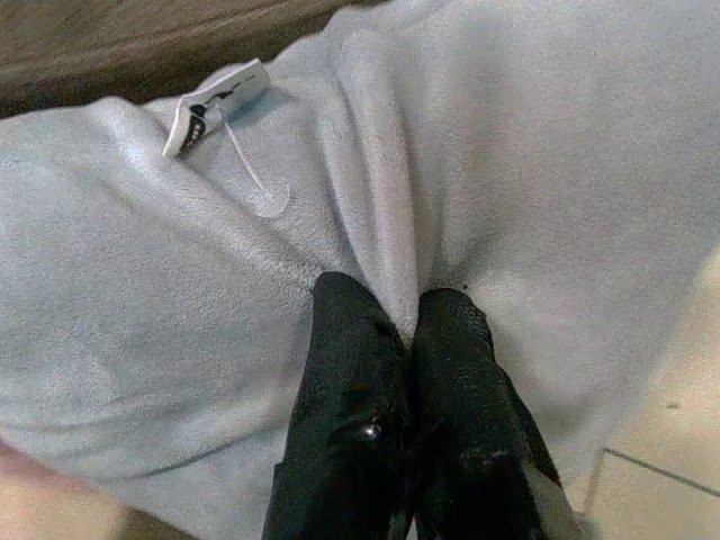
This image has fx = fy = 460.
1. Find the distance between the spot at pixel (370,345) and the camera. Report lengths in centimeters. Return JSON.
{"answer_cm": 6.9}
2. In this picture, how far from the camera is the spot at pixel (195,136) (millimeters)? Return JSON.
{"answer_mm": 106}
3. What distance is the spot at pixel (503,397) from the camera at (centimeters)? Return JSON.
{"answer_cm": 6.3}
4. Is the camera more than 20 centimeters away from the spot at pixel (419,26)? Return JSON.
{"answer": false}
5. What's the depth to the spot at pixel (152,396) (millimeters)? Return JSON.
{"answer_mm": 102}
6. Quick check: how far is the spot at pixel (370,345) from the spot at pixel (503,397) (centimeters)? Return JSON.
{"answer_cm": 2.0}
